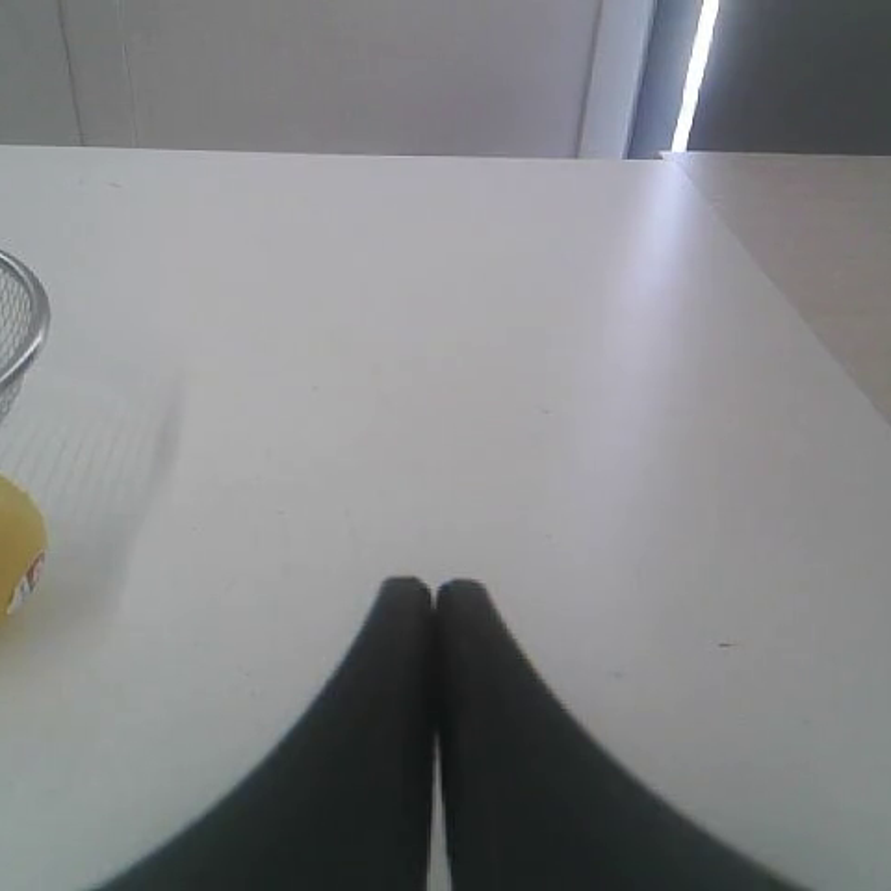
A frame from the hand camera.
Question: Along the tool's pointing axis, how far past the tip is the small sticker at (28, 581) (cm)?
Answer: 18.4 centimeters

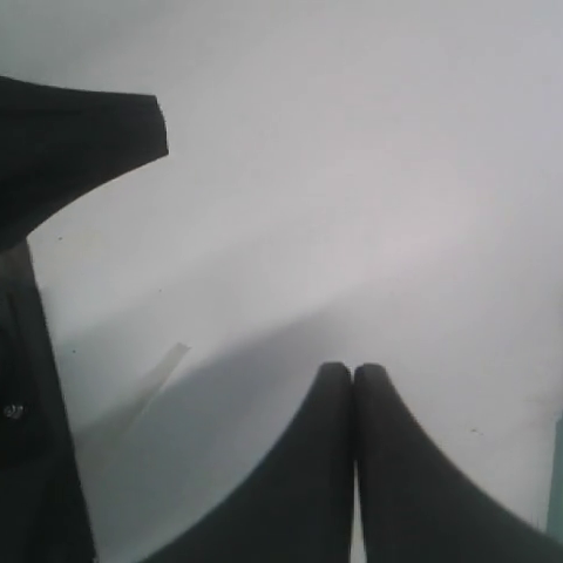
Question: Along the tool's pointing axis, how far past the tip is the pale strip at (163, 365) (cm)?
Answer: 19.0 centimeters

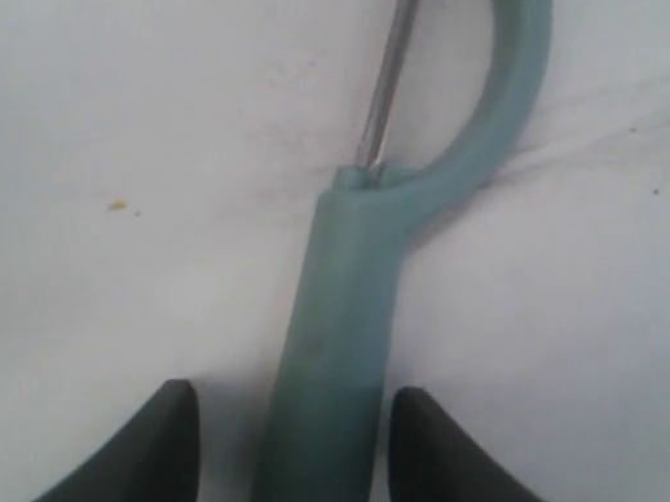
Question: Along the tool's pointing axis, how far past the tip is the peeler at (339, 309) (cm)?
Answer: 0.8 centimeters

